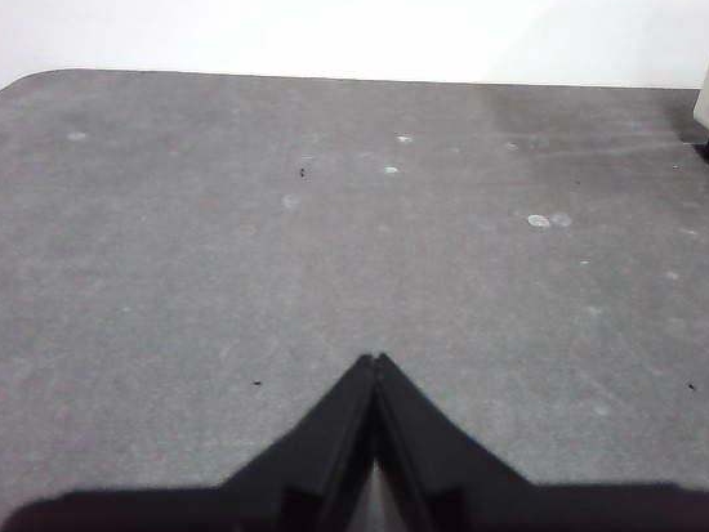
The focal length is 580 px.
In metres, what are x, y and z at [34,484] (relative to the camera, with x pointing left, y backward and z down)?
(0.128, -0.240, 0.087)

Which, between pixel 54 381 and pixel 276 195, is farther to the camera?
pixel 276 195

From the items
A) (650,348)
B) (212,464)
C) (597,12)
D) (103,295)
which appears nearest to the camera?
(212,464)

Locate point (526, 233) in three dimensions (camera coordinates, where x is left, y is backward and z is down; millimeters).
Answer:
(-122, -412, -23)

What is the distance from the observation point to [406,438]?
91 millimetres

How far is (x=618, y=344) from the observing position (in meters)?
0.318

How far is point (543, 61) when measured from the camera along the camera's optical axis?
691 millimetres

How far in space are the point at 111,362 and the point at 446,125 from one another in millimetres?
405

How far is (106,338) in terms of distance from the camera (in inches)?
12.31

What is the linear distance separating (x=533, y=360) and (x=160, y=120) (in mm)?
429

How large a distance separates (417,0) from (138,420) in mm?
559

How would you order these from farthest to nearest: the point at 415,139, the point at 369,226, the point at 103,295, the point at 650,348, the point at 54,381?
the point at 415,139 → the point at 369,226 → the point at 103,295 → the point at 650,348 → the point at 54,381

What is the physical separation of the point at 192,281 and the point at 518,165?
0.990 feet

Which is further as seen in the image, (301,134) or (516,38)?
(516,38)

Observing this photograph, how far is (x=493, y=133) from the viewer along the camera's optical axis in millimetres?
568

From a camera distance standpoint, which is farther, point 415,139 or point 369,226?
point 415,139

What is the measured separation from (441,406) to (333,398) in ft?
0.599

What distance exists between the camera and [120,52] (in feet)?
2.257

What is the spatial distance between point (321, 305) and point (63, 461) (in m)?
0.147

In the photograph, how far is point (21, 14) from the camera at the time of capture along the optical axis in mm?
665

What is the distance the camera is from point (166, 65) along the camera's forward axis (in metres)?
0.696

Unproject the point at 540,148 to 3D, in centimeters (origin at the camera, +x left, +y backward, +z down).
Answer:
(-17.4, -54.0, -11.0)

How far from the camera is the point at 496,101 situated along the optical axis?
2.133 ft
